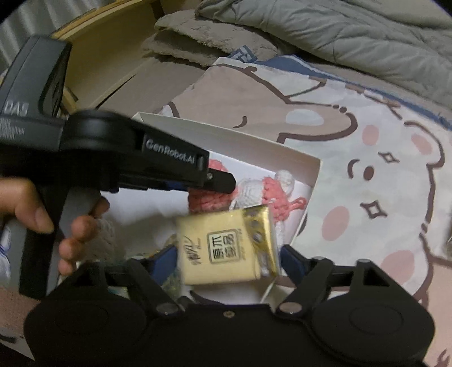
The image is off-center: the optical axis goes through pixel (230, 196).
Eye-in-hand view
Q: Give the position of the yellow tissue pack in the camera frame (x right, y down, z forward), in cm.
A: (-0.5, 2.9, 12.1)
